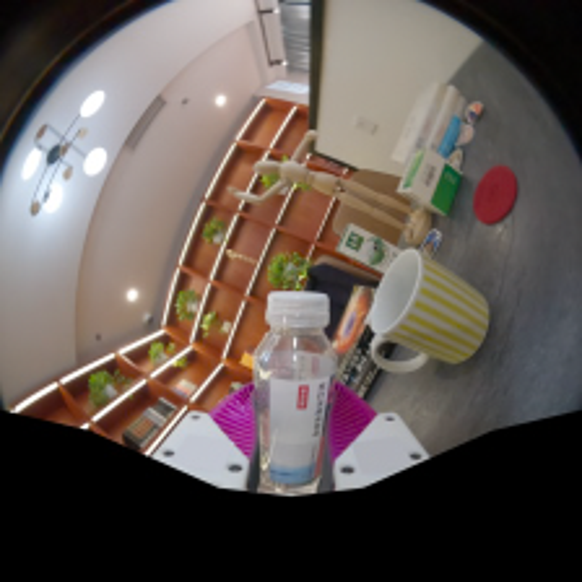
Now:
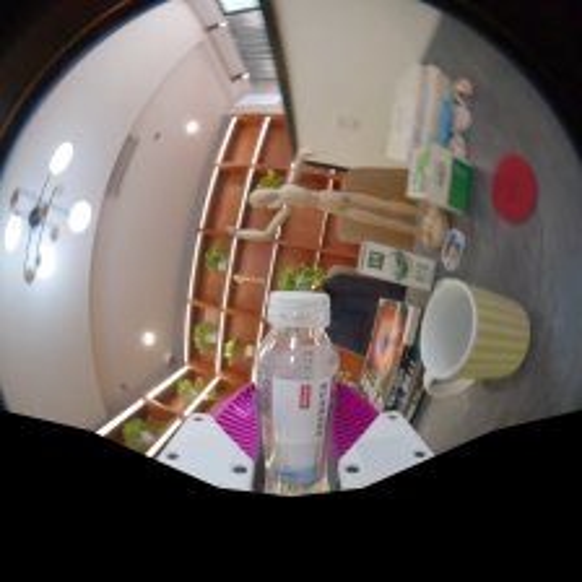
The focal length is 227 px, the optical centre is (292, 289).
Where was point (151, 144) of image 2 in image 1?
[178, 108]
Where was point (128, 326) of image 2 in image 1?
[115, 278]
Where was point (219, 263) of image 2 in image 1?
[215, 235]
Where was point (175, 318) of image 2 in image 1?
[161, 280]
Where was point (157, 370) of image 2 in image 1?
[133, 328]
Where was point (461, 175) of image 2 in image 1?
[450, 181]
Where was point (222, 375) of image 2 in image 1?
[195, 345]
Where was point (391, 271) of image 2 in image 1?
[366, 255]
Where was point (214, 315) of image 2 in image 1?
[199, 285]
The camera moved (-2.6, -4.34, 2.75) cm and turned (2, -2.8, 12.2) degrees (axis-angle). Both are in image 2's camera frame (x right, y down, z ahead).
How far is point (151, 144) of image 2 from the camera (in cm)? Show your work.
Same point in image 1: (178, 108)
Lens distortion: too large to triangulate
Estimated depth ≈ 132.6 cm
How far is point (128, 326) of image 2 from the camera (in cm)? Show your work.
Same point in image 1: (115, 278)
Lens distortion: too large to triangulate
Estimated depth ≈ 164.9 cm
